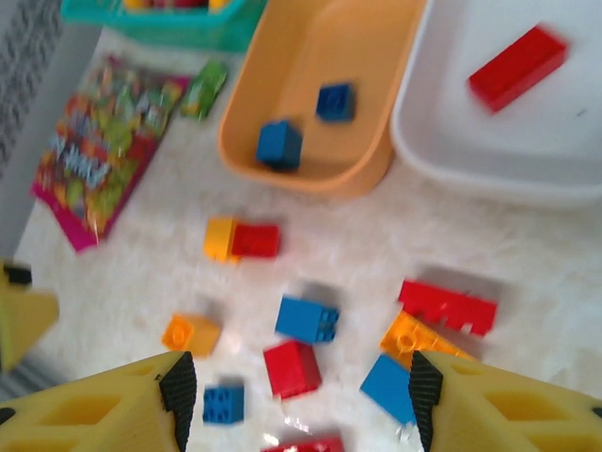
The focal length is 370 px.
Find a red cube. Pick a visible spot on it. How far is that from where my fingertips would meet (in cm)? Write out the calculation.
Where the fingertips would meet: pixel (303, 369), depth ~ 9.3 cm
Red cube: pixel (293, 370), depth ~ 29.2 cm
Forward = object depth - fingertip depth = 29.2 - 9.3 = 19.9 cm
Right of the fingertips ~ -0.7 cm
Down from the fingertips ~ 7.6 cm
Straight-line distance = sqrt(forward**2 + right**2 + down**2) = sqrt(19.9**2 + (-0.7)**2 + 7.6**2) = 21.3 cm
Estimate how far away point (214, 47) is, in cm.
46.3
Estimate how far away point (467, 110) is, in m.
0.310
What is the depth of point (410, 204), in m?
0.316
